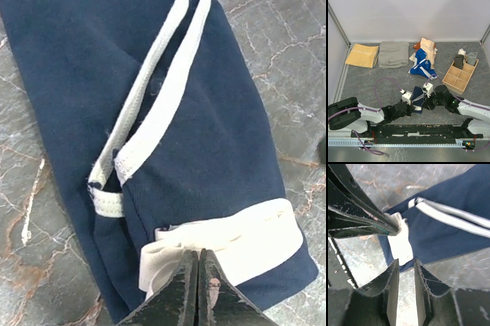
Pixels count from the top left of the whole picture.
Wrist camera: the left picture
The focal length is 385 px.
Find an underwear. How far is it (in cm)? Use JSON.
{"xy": [177, 131], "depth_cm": 15.7}
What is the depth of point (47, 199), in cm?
14.8
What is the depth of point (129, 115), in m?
0.154
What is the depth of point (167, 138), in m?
0.154
